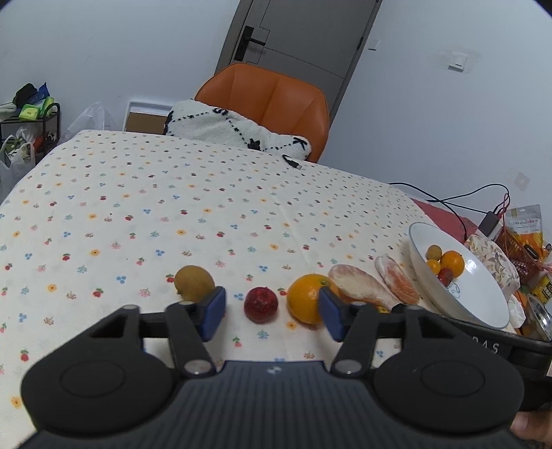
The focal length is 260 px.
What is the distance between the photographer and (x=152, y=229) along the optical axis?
20.8cm

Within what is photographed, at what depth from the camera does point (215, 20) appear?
3.555 feet

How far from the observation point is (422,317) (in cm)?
8.4

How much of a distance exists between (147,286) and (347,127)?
1.656 metres

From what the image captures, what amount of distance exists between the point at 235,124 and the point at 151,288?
2.229 feet

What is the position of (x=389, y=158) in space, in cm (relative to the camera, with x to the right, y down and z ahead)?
(60.9, -37.7, 121.2)

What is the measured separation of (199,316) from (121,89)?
1647 millimetres

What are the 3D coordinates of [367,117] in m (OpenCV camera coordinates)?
(0.565, -0.682, 1.370)

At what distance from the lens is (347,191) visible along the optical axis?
440mm

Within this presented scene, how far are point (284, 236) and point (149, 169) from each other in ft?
0.611

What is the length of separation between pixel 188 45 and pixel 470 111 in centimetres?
149.3

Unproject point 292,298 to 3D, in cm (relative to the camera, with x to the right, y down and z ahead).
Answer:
(1.4, 4.8, 17.7)

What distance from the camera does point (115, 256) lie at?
6.67 inches

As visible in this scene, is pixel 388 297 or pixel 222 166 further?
pixel 222 166

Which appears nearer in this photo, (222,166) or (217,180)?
(217,180)

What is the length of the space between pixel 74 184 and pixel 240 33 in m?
1.459

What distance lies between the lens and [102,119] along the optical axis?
3.476ft

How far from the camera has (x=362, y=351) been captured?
6.7 centimetres

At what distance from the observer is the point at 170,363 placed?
0.404ft

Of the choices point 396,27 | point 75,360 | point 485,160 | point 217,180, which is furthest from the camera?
point 396,27

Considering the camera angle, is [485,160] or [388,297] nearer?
[388,297]

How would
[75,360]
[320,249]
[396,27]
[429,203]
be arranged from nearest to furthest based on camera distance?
[75,360], [320,249], [429,203], [396,27]

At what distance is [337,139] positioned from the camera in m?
1.635
